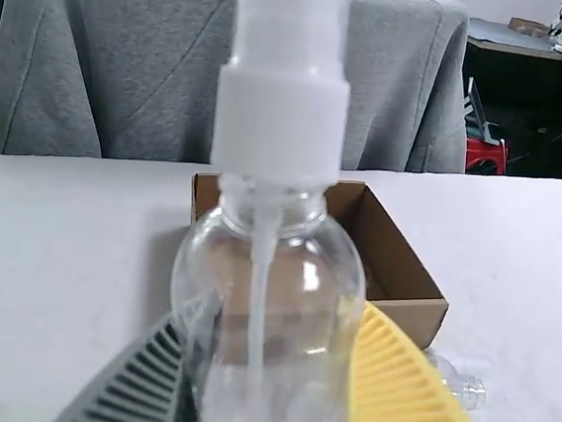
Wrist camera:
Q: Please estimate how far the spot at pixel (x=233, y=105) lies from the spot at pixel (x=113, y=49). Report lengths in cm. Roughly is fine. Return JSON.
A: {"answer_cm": 41}
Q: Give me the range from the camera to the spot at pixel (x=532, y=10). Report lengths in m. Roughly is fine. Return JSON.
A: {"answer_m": 2.14}
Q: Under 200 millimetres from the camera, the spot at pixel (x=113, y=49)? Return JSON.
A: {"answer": false}
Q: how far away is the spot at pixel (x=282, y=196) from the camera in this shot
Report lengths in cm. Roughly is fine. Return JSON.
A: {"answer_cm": 11}
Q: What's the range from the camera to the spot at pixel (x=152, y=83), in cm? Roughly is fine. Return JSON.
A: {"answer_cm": 49}
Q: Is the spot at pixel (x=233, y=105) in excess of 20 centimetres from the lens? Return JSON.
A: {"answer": false}
